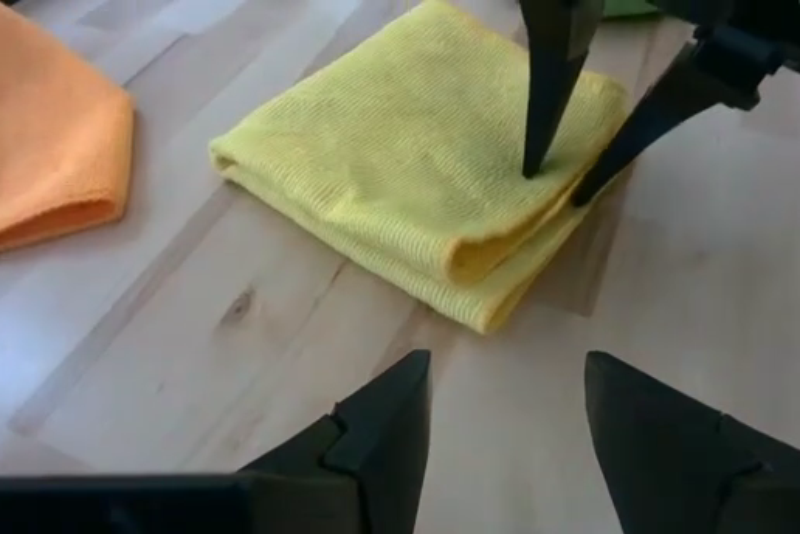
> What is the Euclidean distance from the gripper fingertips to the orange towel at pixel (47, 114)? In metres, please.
0.271 m
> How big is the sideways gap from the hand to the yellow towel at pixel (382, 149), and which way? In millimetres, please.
left by 46 mm
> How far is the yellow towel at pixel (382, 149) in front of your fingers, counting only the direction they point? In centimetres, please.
13.1 cm
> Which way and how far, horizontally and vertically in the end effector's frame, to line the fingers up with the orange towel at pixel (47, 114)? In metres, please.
left by 0.214 m, up by 0.051 m
